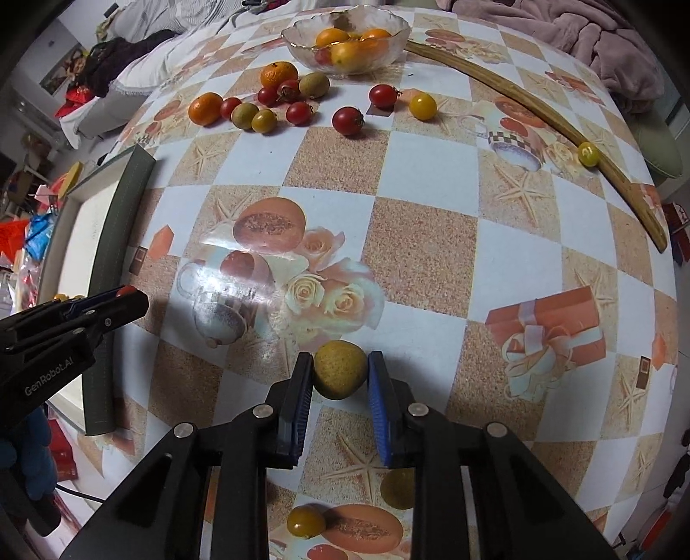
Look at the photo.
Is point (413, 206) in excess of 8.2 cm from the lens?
yes
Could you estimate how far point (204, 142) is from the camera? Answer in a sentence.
In this image, the depth of point (204, 142) is roughly 20.4 cm.
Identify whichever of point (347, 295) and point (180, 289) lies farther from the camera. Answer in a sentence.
Measured from the camera, the farther of point (347, 295) and point (180, 289) is point (180, 289).
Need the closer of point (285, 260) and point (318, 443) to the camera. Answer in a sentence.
Of point (285, 260) and point (318, 443), the one in front from the camera's view is point (318, 443).
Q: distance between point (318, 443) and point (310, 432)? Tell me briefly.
The Euclidean distance from point (318, 443) to point (310, 432) measures 0.8 cm.
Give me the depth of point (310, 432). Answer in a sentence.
The distance between the camera and point (310, 432) comes out to 13.3 cm.
